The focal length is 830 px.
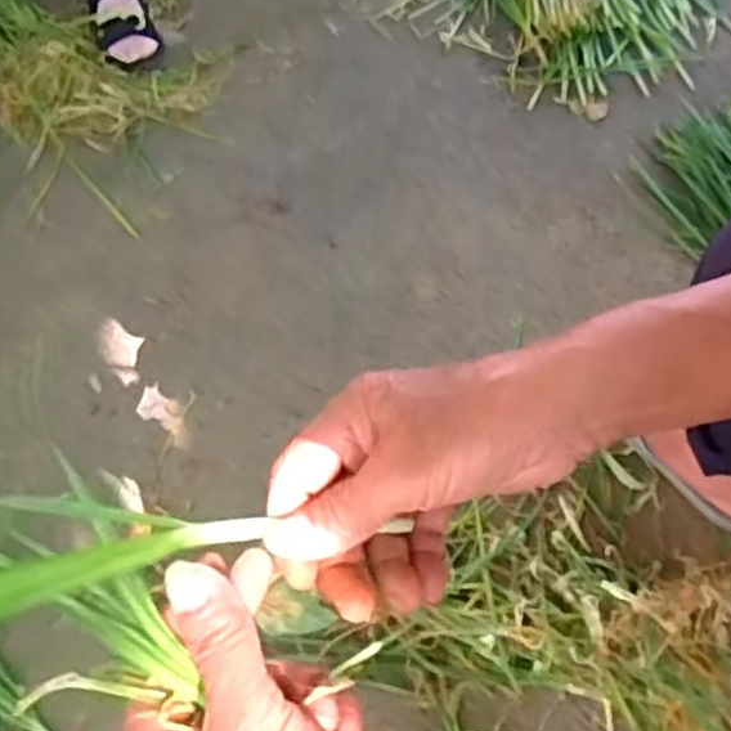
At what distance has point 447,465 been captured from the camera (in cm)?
32.6

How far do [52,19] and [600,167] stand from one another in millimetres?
908

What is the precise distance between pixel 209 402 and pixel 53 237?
14.84 inches

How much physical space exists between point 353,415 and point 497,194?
0.77 meters

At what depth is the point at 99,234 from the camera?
1188 mm

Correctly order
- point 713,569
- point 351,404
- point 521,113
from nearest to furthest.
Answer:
point 351,404 → point 713,569 → point 521,113

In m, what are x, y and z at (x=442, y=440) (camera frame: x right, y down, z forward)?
(0.030, 0.028, 0.326)

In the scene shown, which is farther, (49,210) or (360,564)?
(49,210)

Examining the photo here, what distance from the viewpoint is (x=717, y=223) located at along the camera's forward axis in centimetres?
94.1

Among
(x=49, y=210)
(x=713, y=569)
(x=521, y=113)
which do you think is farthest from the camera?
(x=49, y=210)

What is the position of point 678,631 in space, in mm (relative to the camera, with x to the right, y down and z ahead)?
(278, 234, 740)

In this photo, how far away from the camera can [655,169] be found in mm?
1008

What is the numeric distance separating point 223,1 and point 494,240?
2.240 feet

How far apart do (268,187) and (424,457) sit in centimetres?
89.2

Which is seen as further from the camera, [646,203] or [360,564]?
[646,203]

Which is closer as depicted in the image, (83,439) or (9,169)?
(83,439)

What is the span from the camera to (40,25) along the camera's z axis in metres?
1.35

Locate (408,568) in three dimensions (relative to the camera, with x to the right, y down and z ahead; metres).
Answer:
(0.020, 0.084, 0.373)

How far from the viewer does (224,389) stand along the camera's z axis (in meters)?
1.02

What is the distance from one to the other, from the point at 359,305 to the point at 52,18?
75.6 centimetres

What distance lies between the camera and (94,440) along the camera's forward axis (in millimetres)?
1043

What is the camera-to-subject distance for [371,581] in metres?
0.36

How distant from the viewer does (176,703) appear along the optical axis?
0.35m
